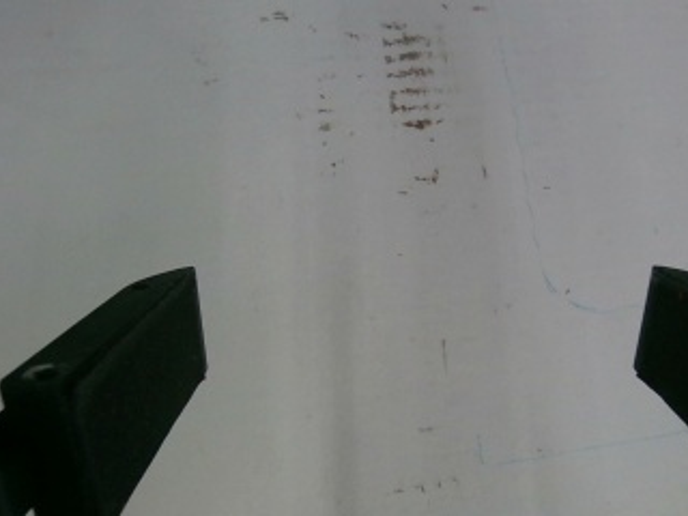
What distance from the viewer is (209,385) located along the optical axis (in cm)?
23.2

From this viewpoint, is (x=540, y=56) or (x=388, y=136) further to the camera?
(x=540, y=56)

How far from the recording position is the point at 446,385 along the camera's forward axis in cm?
24.2

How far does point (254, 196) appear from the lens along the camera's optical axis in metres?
0.254

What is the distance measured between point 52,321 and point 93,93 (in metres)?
0.121

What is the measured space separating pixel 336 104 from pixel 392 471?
20.0 cm

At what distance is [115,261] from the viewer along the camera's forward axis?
24.1cm

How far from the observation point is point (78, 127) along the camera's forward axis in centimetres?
25.3

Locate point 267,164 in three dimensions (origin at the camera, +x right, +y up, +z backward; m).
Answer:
(-0.041, 0.051, -0.258)

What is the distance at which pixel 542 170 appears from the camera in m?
0.273

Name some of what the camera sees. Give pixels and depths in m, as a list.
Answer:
- smudges [411,74]: 0.278 m

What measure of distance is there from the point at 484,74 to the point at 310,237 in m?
0.150

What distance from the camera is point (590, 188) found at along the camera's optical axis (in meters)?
0.274

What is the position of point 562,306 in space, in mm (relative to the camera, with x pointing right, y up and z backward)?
(124, -28, -257)

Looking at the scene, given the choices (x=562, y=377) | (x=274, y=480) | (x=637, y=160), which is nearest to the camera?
(x=274, y=480)

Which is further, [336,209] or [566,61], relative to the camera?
[566,61]

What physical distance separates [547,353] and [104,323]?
0.769 feet

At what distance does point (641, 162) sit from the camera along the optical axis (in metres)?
0.282
